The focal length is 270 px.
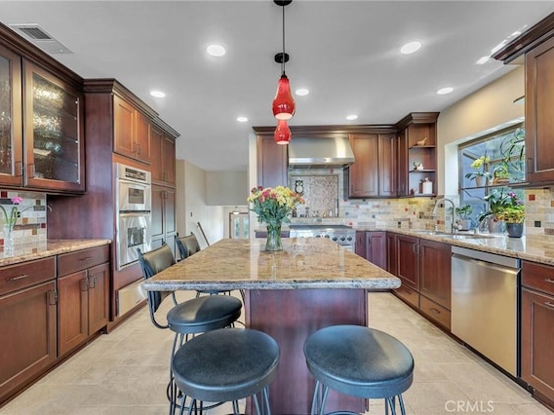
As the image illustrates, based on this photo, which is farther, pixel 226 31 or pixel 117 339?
pixel 117 339

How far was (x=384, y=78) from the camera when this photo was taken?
262cm

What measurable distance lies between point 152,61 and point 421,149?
352 cm

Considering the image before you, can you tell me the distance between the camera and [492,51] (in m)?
2.18

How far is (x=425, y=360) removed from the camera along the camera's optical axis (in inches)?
85.3

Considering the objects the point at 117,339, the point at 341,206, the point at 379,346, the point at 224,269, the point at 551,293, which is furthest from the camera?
the point at 341,206

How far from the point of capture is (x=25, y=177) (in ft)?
6.79

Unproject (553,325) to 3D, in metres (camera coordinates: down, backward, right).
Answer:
(0.70, -1.60, 1.63)

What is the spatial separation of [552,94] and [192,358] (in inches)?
108

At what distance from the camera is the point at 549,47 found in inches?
74.1

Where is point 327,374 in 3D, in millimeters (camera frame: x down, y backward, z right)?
(592, -959, 178)

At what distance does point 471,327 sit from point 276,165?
3021mm

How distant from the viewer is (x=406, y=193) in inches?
153

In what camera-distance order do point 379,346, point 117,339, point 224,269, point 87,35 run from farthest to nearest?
point 117,339 > point 87,35 > point 224,269 > point 379,346

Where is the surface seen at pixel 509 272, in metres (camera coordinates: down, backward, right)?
(0.44, -1.86, 1.59)

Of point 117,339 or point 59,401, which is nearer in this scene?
point 59,401

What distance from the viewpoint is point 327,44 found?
2.04 metres

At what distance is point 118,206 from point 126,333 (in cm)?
128

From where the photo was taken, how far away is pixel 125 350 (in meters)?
2.36

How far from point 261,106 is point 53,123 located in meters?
2.08

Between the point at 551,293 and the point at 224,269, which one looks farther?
the point at 551,293

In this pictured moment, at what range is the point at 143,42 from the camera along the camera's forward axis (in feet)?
6.56

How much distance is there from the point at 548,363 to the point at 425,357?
78 cm
